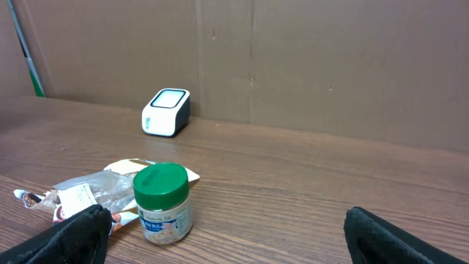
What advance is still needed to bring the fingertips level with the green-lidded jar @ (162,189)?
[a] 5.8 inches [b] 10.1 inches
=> [a]
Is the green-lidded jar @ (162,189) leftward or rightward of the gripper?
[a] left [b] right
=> [a]
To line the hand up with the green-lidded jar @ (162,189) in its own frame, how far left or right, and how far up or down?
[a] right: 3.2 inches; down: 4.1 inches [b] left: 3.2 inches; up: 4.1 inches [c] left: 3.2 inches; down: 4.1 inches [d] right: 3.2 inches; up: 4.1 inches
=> [c]
